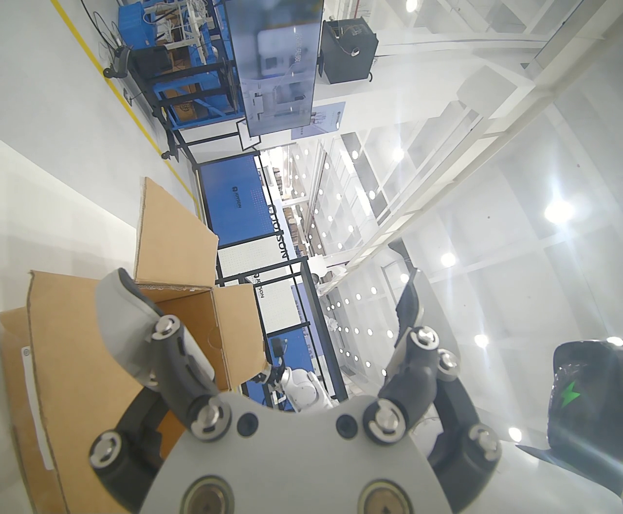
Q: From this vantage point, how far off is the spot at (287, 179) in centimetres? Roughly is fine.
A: 576 cm
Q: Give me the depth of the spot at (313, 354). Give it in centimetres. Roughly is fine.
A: 309 cm
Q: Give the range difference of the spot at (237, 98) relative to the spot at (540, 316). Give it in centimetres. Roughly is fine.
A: -131 cm
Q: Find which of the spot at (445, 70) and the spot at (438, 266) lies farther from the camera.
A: The spot at (438, 266)
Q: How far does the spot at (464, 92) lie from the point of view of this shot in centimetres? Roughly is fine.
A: 358 cm
